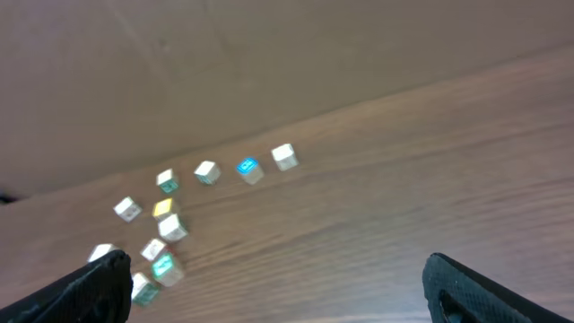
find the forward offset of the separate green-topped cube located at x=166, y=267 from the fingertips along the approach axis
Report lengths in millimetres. 236 mm in the pointing direction.
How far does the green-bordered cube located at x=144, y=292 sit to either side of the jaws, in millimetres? Roughly 198 mm left.
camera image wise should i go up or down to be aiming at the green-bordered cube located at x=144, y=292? Should be down.
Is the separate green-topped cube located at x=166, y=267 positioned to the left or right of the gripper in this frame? Confirmed: left.
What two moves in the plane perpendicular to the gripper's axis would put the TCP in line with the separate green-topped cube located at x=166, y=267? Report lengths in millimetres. You'd move 169 mm left and 237 mm down.
